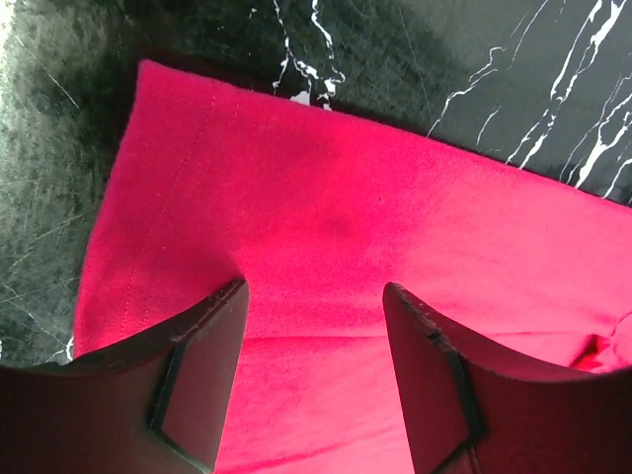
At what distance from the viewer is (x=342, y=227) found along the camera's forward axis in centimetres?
15.3

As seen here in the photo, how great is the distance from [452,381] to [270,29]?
10.2cm

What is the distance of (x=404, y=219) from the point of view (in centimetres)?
16.6

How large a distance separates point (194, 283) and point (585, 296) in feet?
0.945

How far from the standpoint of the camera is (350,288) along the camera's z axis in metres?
0.172

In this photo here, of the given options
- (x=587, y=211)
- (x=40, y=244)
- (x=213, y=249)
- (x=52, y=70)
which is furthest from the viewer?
(x=587, y=211)

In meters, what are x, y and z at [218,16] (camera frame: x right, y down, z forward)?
(-0.026, -0.059, 0.101)

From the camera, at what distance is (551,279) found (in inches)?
9.86

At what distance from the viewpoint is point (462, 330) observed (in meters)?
0.097

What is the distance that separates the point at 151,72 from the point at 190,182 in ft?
0.108

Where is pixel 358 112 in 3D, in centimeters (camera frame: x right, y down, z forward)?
(1.4, -4.5, 13.3)

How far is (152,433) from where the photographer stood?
7.1cm

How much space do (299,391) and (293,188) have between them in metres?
0.121

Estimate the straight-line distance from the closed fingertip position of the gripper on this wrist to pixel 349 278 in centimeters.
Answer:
2.5

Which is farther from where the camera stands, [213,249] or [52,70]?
[213,249]

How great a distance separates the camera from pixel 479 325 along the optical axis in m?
0.239

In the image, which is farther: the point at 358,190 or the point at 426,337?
the point at 358,190

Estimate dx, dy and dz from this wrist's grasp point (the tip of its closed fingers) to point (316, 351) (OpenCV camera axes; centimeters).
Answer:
(0.1, 3.6, 4.3)

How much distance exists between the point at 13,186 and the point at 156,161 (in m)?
0.037

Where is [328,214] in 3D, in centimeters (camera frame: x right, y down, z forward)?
(0.4, -1.0, 14.8)

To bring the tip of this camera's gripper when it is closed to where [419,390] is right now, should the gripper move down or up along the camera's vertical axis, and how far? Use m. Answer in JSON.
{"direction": "down", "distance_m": 0.020}

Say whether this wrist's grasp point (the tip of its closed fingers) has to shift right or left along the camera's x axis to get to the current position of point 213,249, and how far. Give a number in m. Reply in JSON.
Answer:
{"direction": "left", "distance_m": 0.035}

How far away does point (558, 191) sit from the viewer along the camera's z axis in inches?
8.02

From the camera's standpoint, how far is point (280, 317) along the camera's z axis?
166mm

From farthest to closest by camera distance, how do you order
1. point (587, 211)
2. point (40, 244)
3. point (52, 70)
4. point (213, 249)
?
point (587, 211) → point (213, 249) → point (40, 244) → point (52, 70)

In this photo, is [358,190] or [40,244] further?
[358,190]

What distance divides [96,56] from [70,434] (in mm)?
86
